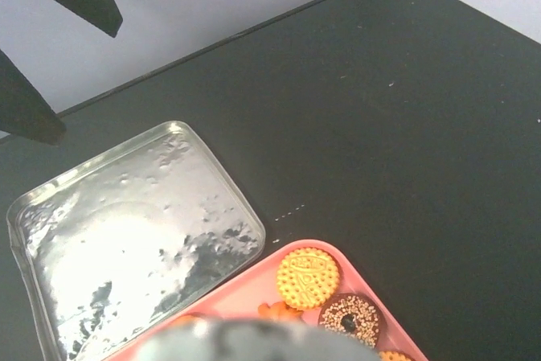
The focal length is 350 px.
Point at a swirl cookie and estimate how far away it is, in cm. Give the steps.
Location: (307, 270)
Edges: (284, 300), (329, 255)
Span in the image = sqrt((329 - 284)^2 + (300 - 255)^2) = 64 px
Actual span ≈ 4.9 cm
Distance from the camera = focal length * actual span / span in the image = 350 * 4.9 / 64 = 26.8 cm
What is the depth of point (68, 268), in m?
0.293
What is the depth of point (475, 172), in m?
0.324
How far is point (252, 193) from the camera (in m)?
0.325
